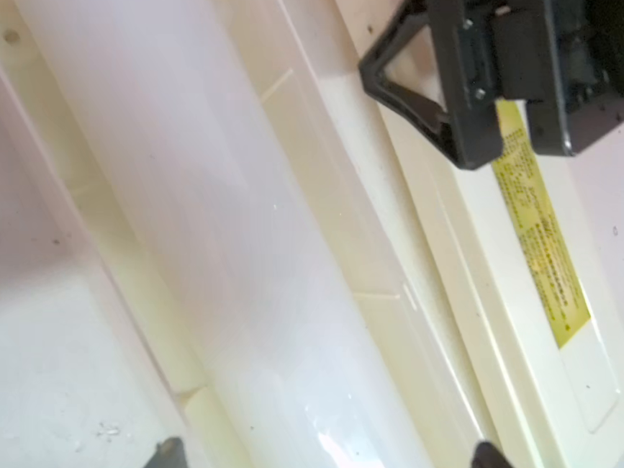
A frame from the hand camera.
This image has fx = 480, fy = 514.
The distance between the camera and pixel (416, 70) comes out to 0.199 m.
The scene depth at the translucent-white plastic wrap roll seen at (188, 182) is 0.146 m.
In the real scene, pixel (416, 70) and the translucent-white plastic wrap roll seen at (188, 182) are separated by 0.110 m, point to point.
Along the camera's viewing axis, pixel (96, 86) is 0.141 m out.
